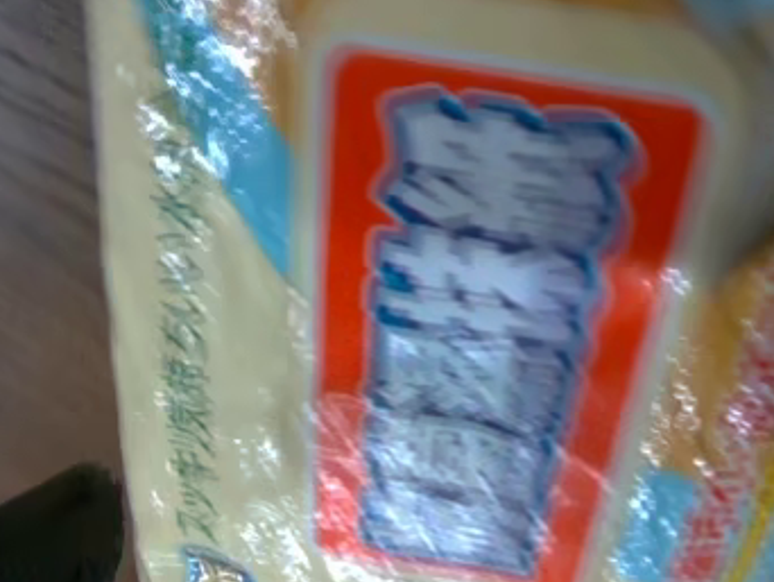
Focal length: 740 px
Q: Check whether the snack bag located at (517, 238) sits less than 7 centimeters away from the jaw tips. Yes or no?
A: yes
